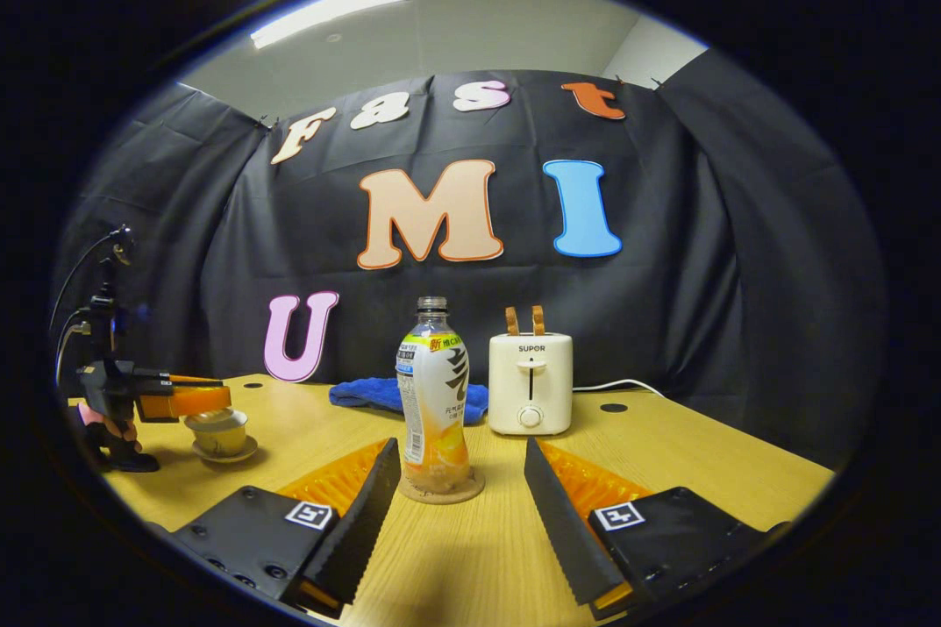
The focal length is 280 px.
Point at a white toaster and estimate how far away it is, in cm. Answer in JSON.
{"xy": [529, 358], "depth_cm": 36.5}
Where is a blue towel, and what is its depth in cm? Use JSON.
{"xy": [374, 391], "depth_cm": 47.9}
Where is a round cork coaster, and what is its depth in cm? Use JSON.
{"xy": [466, 489], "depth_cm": 22.9}
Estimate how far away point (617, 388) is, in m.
0.59
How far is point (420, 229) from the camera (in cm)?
64.4
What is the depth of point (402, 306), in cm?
66.5
